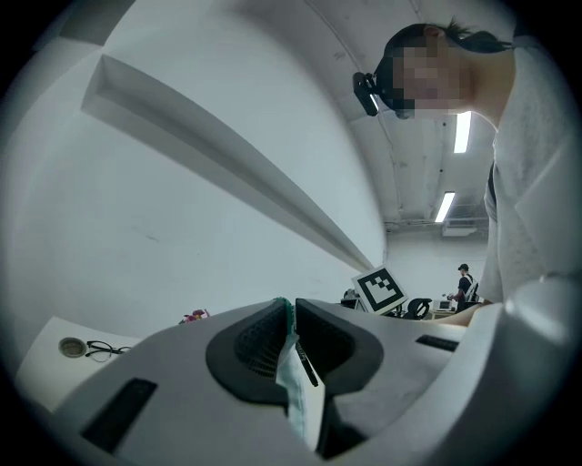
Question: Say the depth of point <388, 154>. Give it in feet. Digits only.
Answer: 6.0

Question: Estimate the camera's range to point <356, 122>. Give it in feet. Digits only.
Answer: 4.9

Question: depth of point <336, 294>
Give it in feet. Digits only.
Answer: 4.4

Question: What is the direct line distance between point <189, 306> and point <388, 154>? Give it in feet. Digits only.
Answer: 9.6

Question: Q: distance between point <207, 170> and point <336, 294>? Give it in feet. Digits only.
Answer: 5.0

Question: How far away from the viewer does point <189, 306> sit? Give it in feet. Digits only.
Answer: 1.4

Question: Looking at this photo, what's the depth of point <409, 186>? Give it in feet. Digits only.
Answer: 8.2

